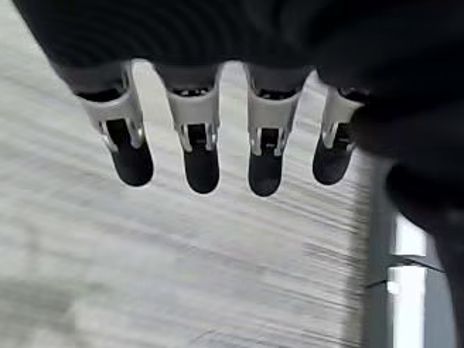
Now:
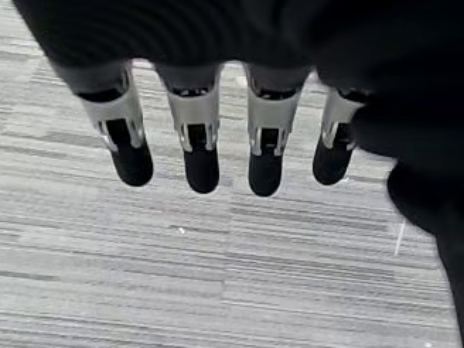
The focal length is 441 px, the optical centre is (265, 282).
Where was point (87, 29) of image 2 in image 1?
on the gripper
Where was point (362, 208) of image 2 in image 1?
hidden
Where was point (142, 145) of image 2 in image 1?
on the gripper
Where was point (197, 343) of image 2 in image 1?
hidden
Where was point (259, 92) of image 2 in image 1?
on the gripper
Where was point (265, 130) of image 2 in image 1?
on the gripper
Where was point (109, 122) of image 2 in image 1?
on the gripper
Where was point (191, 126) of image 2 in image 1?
on the gripper
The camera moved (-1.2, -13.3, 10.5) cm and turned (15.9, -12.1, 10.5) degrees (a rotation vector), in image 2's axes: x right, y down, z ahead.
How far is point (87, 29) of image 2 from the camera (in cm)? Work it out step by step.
Match in image 1: it moves with the camera, so can't triangulate
Estimated depth ~ 7.3 cm
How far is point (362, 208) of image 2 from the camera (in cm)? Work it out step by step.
Match in image 1: hidden, so can't triangulate
Estimated depth ~ 89.4 cm
